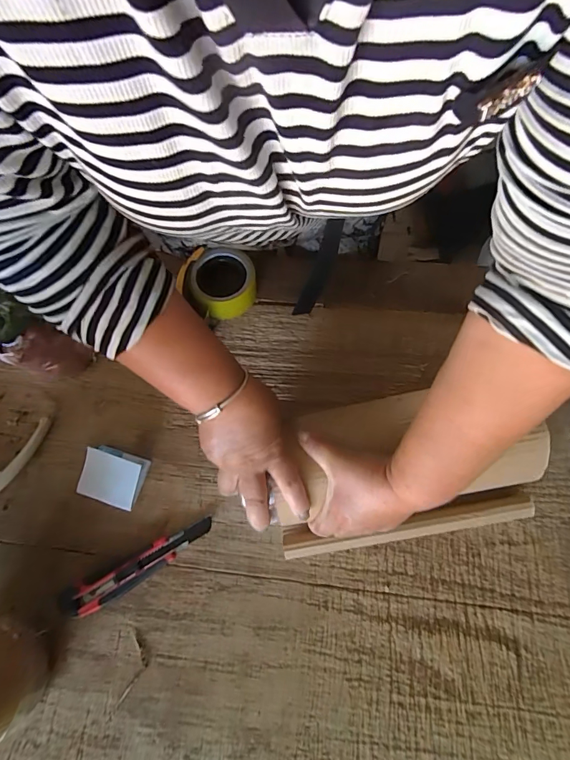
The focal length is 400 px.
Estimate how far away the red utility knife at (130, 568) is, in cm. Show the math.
Opposite edges: (61, 611), (211, 528)
Actual span across the view ~ 20.4 cm
Apparent span = sqrt((211 - 61)**2 + (611 - 528)**2) = 171 px
Depth = focal length * actual span / apparent span = 400 * 20.4 / 171 = 47.7 cm
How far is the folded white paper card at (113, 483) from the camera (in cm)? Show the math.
Opposite edges: (83, 463), (143, 484)
Actual span across the view ~ 8.2 cm
Apparent span = sqrt((143 - 83)**2 + (484 - 463)**2) = 64 px
Depth = focal length * actual span / apparent span = 400 * 8.2 / 64 = 51.2 cm
